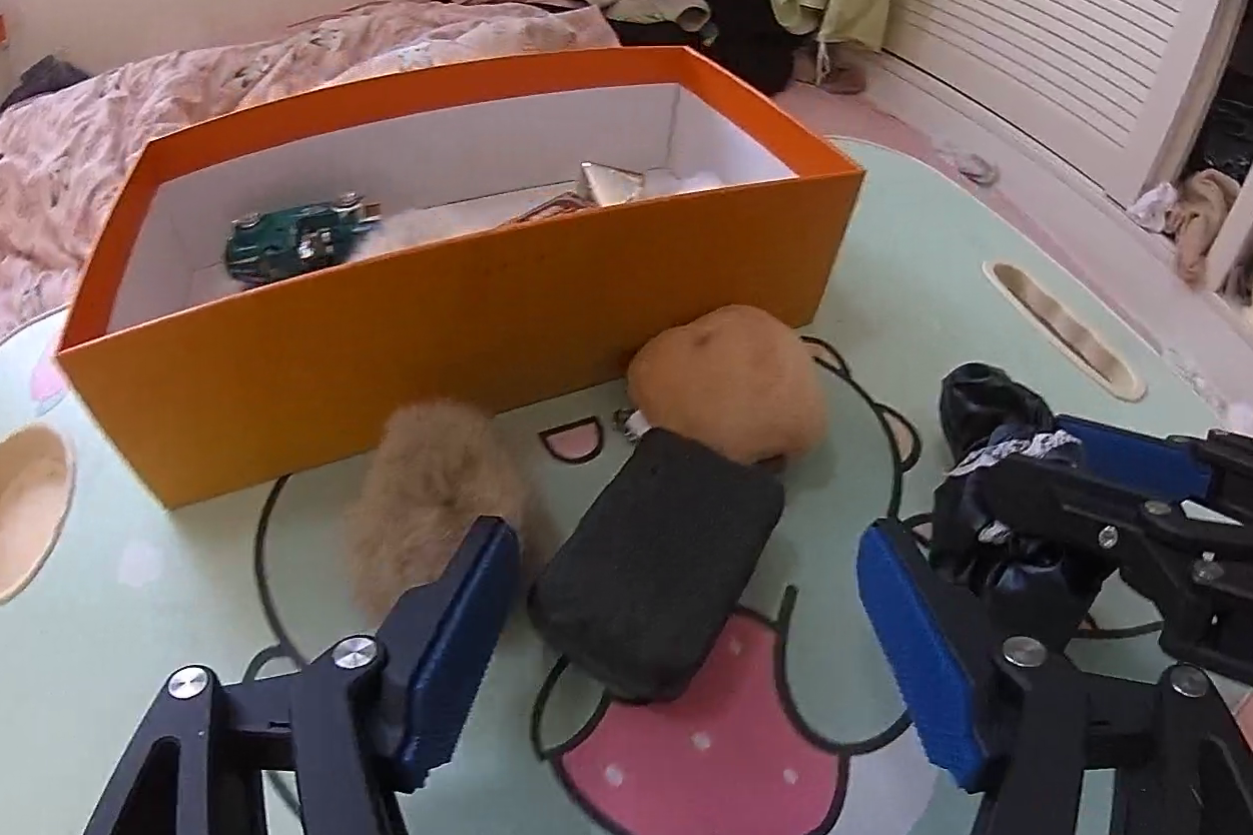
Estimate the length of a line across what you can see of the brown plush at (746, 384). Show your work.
True span ≈ 5.5 cm
Endpoints: (649, 341), (826, 420)
Span in pixels = √((826 - 649)² + (420 - 341)²) = 194 px
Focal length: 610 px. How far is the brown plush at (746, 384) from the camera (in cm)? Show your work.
Distance = focal length × true span / span in pixels = 610 × 5.5 / 194 = 17.3 cm
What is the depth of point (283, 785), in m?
0.095
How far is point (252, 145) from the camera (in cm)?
18.2
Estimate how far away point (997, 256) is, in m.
0.302
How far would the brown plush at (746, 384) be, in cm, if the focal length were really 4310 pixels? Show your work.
Distance = focal length × true span / span in pixels = 4310 × 5.5 / 194 = 122.2 cm
